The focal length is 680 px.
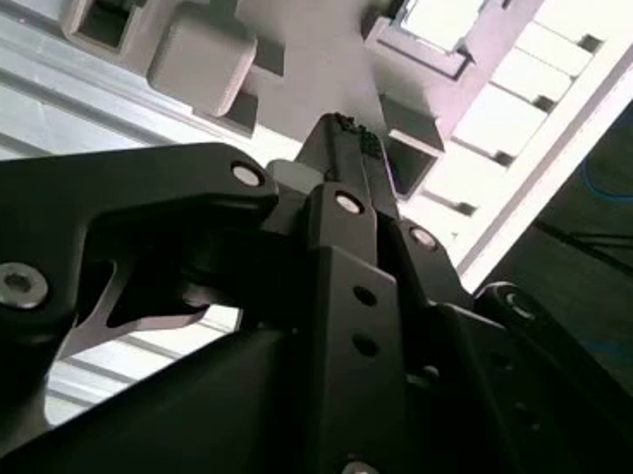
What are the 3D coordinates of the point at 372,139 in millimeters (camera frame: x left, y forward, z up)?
(-14, 168, 24)

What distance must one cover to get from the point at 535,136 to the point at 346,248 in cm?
32.1

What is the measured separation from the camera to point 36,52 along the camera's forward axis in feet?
1.180

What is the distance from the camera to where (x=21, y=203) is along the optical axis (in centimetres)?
8.5

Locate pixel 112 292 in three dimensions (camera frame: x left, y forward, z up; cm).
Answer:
(3.1, 10.4, -0.9)

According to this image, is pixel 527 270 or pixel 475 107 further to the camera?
pixel 527 270

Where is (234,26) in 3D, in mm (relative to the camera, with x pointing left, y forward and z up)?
(27, 216, 68)

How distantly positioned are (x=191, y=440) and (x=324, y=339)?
0.021 meters

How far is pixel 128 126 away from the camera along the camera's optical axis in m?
0.388

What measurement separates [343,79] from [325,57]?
0.63 inches

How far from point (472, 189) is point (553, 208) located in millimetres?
1131

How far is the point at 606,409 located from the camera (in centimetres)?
10.5

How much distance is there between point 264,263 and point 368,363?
0.118 feet

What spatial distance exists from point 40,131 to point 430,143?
22.3cm

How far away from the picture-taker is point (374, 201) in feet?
0.450

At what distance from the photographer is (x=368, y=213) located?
125 mm

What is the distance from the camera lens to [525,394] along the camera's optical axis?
9.1 cm

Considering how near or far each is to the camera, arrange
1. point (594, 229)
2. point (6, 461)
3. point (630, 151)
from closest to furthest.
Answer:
point (6, 461), point (630, 151), point (594, 229)

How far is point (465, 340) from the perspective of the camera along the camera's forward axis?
0.319 ft

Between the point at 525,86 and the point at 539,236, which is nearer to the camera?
the point at 525,86

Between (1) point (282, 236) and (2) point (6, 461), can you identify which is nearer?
(2) point (6, 461)

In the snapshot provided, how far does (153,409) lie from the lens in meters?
0.071

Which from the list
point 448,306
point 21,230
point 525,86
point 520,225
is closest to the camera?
point 21,230
